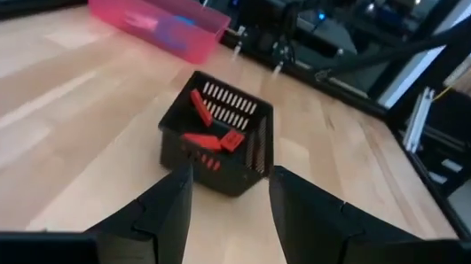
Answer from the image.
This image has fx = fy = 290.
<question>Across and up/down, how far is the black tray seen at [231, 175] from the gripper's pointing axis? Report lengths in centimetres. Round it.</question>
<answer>right: 2 cm, down: 8 cm</answer>
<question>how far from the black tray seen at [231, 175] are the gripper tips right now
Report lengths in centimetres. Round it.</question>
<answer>16 cm</answer>
